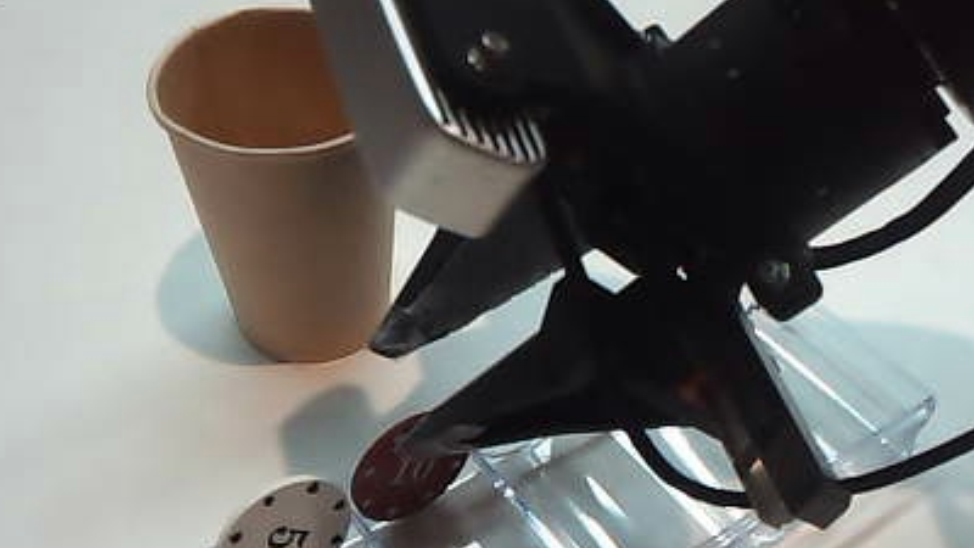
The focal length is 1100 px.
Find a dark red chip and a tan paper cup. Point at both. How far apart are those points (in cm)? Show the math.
Dark red chip: at (395, 485), depth ≈ 30.6 cm
Tan paper cup: at (293, 213), depth ≈ 30.7 cm
Offset across the image ≈ 8.1 cm
Depth offset = 30.7 - 30.6 = 0.1 cm
Distance = sqrt(offset across the image^2 + depth offset^2) = sqrt(8.1^2 + 0.1^2) = 8.1 cm
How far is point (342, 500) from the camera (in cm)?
29.4
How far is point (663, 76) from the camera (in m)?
0.23
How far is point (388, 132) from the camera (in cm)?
18.9
